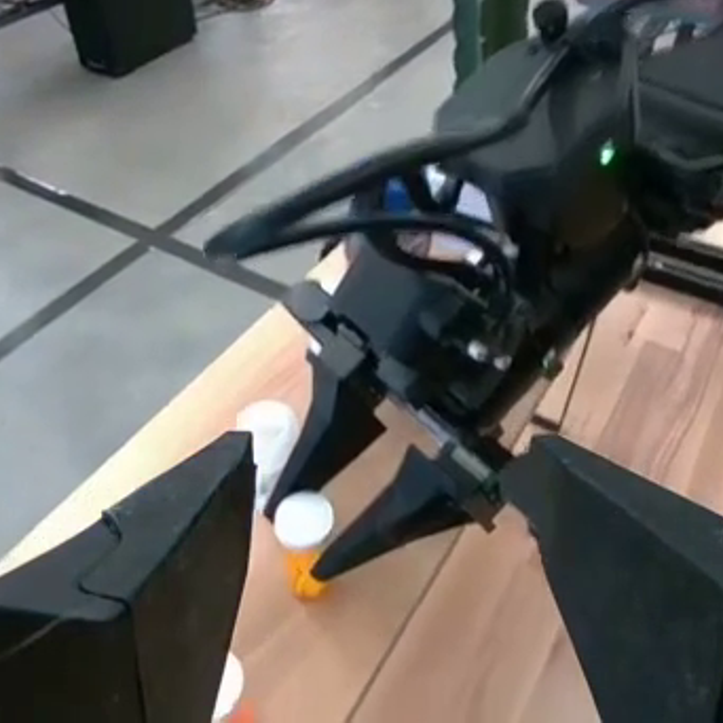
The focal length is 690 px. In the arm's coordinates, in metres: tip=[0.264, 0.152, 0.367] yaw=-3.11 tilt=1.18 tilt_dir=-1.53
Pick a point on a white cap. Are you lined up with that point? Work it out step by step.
White cap: at (303, 521)
Where the gripper would land if lowered straight down: below the picture
Offset right in the picture ≈ -0.035 m
Offset up in the picture ≈ 0.105 m
Picture right, in the arm's axes = (cos(yaw), sin(yaw)) = (cos(-3.11), sin(-3.11)) = (-1.000, -0.032)
Picture up, in the arm's axes = (-sin(yaw), cos(yaw)) = (0.032, -1.000)
Move = offset right × picture right + offset up × picture up = -0.035 × (-1.000, -0.032) + 0.105 × (0.032, -1.000) = (0.038, -0.104) m
New position = tip + move = (0.264, 0.152) + (0.038, -0.104) = (0.302, 0.048) m
Distance to move = √(0.038² + (-0.104)²) = 0.111 m
Lined up (within 0.02 m)? 0.111 ≥ 0.02, so no
